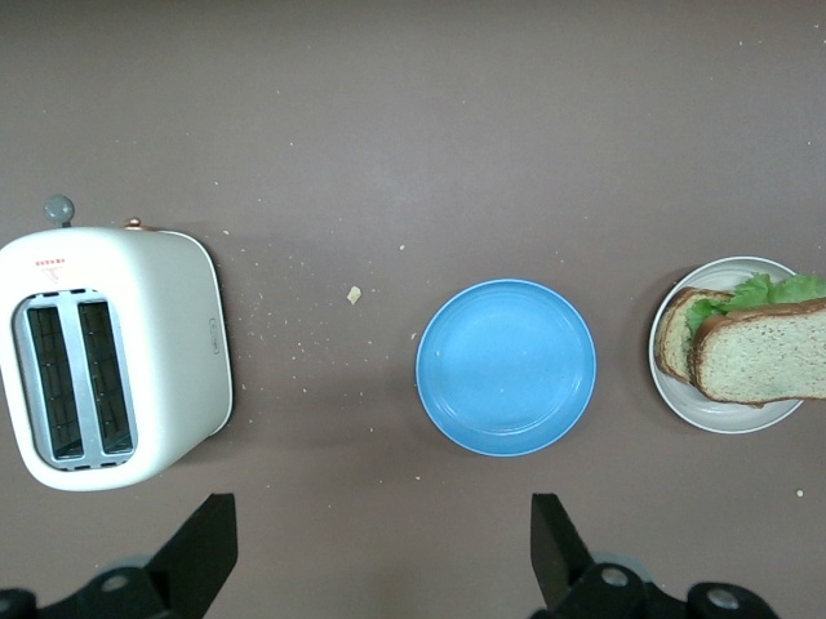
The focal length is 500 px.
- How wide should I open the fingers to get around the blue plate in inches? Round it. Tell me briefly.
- The blue plate: about 8 in.
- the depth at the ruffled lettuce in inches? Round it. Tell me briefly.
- Maybe 21 in.
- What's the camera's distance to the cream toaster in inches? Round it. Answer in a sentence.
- It's about 17 in away.
